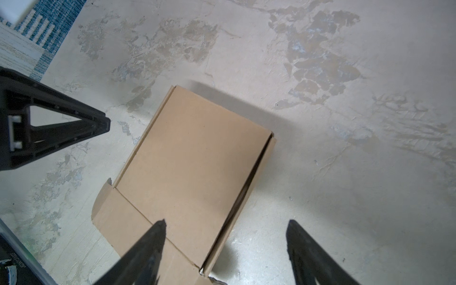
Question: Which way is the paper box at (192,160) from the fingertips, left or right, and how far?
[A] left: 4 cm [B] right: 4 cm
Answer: A

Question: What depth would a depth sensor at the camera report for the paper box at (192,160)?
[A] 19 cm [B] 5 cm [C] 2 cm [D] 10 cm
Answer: A

